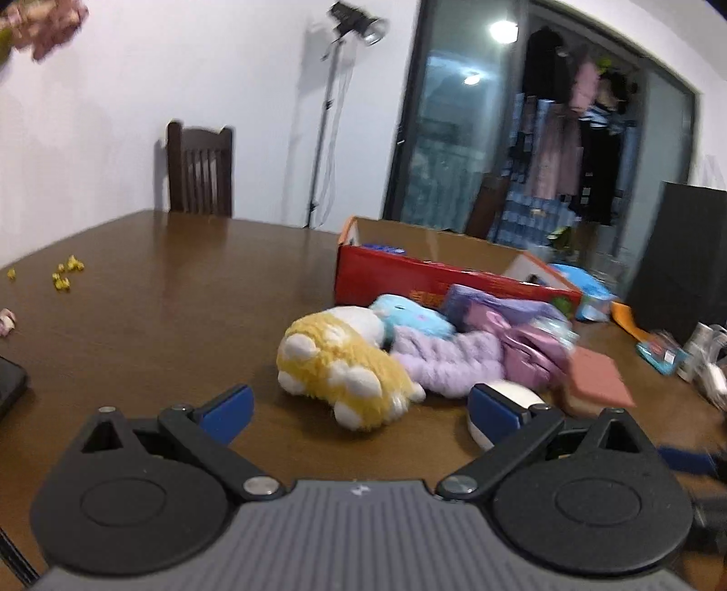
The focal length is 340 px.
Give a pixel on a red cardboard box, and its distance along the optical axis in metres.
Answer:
(432, 277), 0.374 metres

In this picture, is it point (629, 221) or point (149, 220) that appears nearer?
point (149, 220)

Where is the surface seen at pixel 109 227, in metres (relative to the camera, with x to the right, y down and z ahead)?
(-0.529, -0.160, 0.553)

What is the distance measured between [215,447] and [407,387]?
0.533 ft

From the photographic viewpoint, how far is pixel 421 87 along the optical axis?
166.5cm

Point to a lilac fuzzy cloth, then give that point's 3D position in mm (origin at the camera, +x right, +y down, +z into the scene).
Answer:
(450,364), at (70, 48, 259)

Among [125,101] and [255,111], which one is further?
[255,111]

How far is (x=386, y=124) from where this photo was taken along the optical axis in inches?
67.35

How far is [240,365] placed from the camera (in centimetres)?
26.5

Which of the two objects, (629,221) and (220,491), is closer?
(220,491)

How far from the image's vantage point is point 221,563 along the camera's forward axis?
0.120 ft

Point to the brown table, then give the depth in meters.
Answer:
(159, 309), 0.317 meters

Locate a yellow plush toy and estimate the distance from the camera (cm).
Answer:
(341, 368), 20.8 cm

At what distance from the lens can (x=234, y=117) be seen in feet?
3.535

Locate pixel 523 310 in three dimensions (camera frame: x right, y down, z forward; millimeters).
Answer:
(165, 7, 319)

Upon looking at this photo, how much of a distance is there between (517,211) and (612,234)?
111.0cm

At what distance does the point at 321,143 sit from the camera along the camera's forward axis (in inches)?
63.75

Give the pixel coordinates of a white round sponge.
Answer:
(514,396)

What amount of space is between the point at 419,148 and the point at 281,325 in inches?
73.83

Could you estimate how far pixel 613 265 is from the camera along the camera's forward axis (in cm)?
58.1

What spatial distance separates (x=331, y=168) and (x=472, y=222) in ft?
2.763

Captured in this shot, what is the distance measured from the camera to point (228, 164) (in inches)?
41.35
